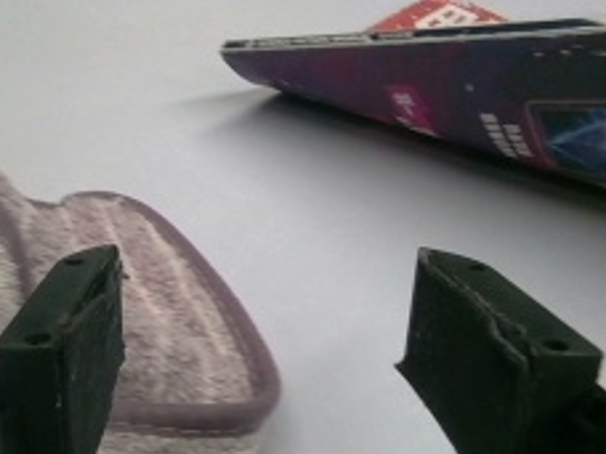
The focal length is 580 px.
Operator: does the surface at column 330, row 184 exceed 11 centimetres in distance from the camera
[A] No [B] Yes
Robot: [B] Yes
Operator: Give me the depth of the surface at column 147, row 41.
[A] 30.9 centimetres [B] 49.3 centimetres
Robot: [A] 30.9 centimetres
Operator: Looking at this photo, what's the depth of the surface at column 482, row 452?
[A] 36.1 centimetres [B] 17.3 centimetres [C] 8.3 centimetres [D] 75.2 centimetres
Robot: [C] 8.3 centimetres
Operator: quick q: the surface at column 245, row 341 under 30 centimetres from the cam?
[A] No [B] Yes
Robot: [B] Yes
